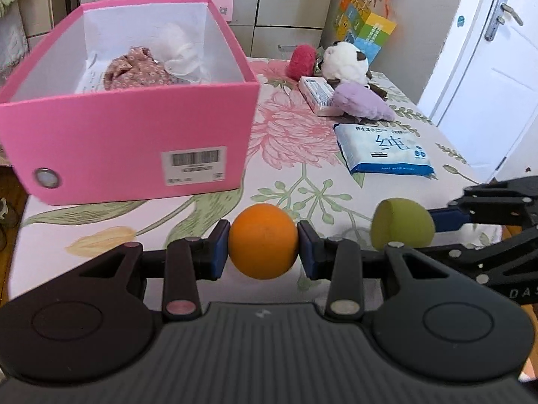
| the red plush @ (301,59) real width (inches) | 1.6 |
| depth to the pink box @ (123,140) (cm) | 17.7 |
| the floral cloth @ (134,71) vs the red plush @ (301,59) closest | floral cloth |
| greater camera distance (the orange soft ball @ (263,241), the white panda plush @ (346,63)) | white panda plush |
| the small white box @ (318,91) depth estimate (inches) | 14.6 |
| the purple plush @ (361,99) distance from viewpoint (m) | 0.319 |
